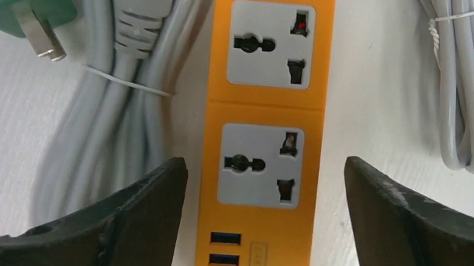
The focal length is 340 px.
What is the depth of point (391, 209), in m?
0.089
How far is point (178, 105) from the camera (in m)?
0.159
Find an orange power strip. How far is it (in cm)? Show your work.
Location: (275, 1)
Endpoints: (205, 134), (320, 144)
Size in pixels = sqrt((320 - 205)**2 + (144 - 134)**2) = 115 px
Actual size ~ 4.2 cm
Distance = focal length * actual size / size in pixels = 340 * 4.2 / 115 = 12.4 cm
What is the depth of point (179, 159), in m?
0.138
